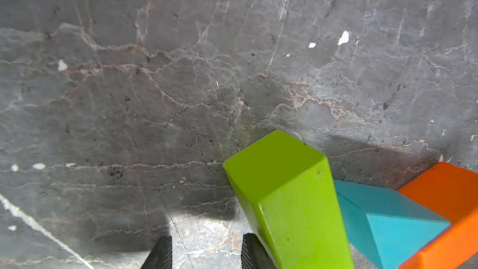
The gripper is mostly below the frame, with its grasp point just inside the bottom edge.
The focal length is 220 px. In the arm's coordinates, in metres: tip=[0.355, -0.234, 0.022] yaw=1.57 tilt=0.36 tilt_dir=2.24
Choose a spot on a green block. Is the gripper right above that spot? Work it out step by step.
Green block: at (298, 226)
Spot straight below the gripper: (203, 241)
Gap right in the picture ≈ 0.024 m
Gap up in the picture ≈ 0.024 m
Picture right, in the arm's axes = (cos(yaw), sin(yaw)) = (cos(1.57), sin(1.57)) = (0.001, 1.000)
Picture up, in the arm's axes = (-sin(yaw), cos(yaw)) = (-1.000, 0.001)
Move = gap right × picture right + gap up × picture up = 0.024 × (0.001, 1.000) + 0.024 × (-1.000, 0.001) = (-0.024, 0.024) m
Goal = tip + move = (0.355, -0.234) + (-0.024, 0.024) = (0.331, -0.210) m
Length of the move = √((-0.024)² + 0.024²) = 0.034 m
Lined up (within 0.02 m)? 0.034 ≥ 0.02, so no
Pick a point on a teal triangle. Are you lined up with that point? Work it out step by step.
Teal triangle: at (392, 226)
Spot straight below the gripper: (203, 241)
Gap right in the picture ≈ 0.069 m
Gap up in the picture ≈ 0.014 m
Picture right, in the arm's axes = (cos(yaw), sin(yaw)) = (cos(1.57), sin(1.57)) = (0.001, 1.000)
Picture up, in the arm's axes = (-sin(yaw), cos(yaw)) = (-1.000, 0.001)
Move = gap right × picture right + gap up × picture up = 0.069 × (0.001, 1.000) + 0.014 × (-1.000, 0.001) = (-0.014, 0.069) m
Goal = tip + move = (0.355, -0.234) + (-0.014, 0.069) = (0.341, -0.165) m
Length of the move = √((-0.014)² + 0.069²) = 0.070 m
Lined up (within 0.02 m)? 0.070 ≥ 0.02, so no
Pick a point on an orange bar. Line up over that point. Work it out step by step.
Orange bar: at (468, 197)
Spot straight below the gripper: (203, 241)
Gap right in the picture ≈ 0.125 m
Gap up in the picture ≈ 0.015 m
Picture right, in the arm's axes = (cos(yaw), sin(yaw)) = (cos(1.57), sin(1.57)) = (0.001, 1.000)
Picture up, in the arm's axes = (-sin(yaw), cos(yaw)) = (-1.000, 0.001)
Move = gap right × picture right + gap up × picture up = 0.125 × (0.001, 1.000) + 0.015 × (-1.000, 0.001) = (-0.015, 0.125) m
Goal = tip + move = (0.355, -0.234) + (-0.015, 0.125) = (0.340, -0.109) m
Length of the move = √((-0.015)² + 0.125²) = 0.126 m
Lined up to begin with (within 0.02 m)? 0.126 ≥ 0.02, so no
